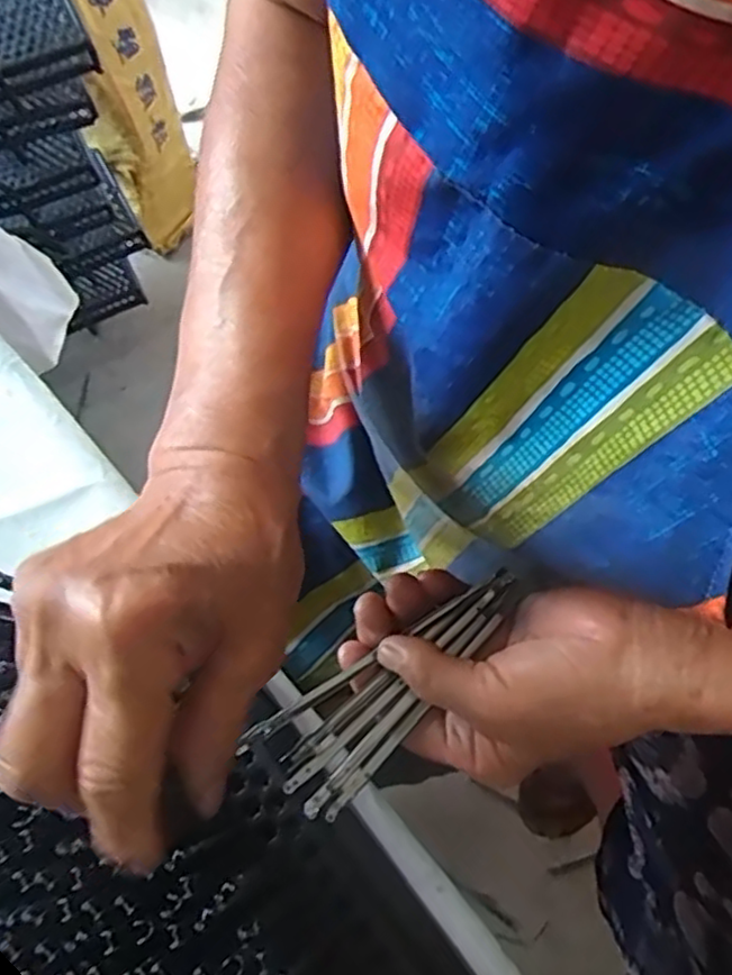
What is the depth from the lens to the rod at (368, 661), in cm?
32.3
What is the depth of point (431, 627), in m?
0.32
